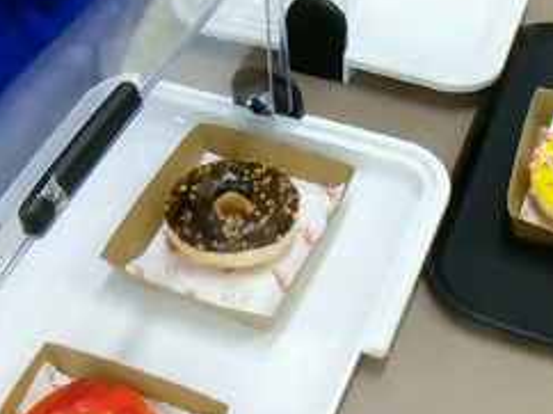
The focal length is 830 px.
[request] I need the red donut at x=90, y=412 at the white tray at x=277, y=378. Do I move it left or right in the picture?
[reply] right
[request] Does the chocolate donut at x=231, y=209 have a width smaller than 0.2 metres? (yes/no)
[reply] yes
[request] Along the camera's axes, how far is it from the white tray at x=277, y=378 to the chocolate donut at x=231, y=209 in each of left/right, up/down and forward/back? Report lengths in m.
[reply] 0.035 metres to the left, 0.108 metres up and 0.056 metres forward
[request] To bring the chocolate donut at x=231, y=209 over to the red donut at x=90, y=412, does the robot need to move it down or up in the image?
[reply] down
